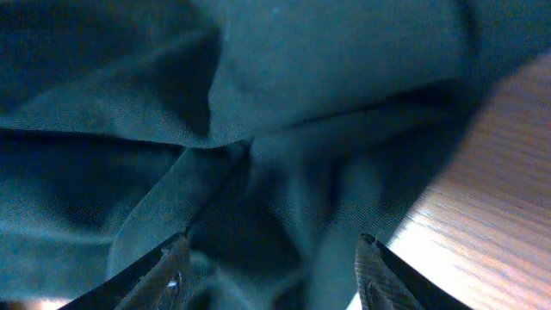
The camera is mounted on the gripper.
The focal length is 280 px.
1. How far is the black fabric seen at (x=250, y=123) displaced sideways from the gripper fingers? Give it in inches.
0.4 left
2. Going by the picture from the wrist, should the gripper shift up or shift down to point at the black fabric seen at (x=250, y=123)?
up
3. What's the depth of the black fabric seen at (x=250, y=123) in this frame? Give it in inches.
5.1
